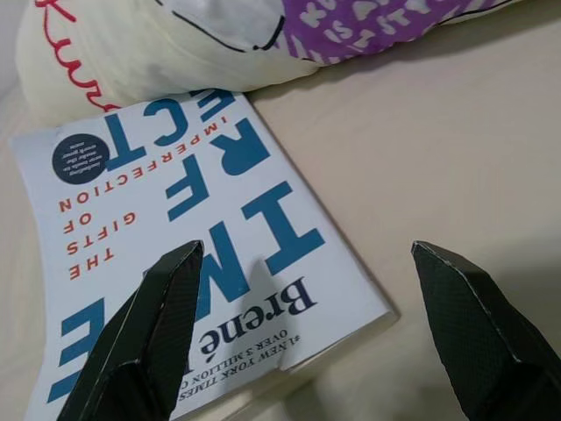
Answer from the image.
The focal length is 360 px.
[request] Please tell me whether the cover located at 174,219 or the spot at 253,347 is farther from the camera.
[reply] My answer is the cover located at 174,219.
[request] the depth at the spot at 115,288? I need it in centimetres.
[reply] I'd estimate 17.0 cm.
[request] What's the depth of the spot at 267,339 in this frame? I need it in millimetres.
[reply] 128 mm from the camera.
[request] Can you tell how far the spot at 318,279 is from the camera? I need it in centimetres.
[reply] 13.2 cm, roughly.
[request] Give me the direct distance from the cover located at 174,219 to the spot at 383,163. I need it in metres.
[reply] They're about 0.106 m apart.
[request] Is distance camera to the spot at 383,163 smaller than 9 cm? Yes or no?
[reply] no
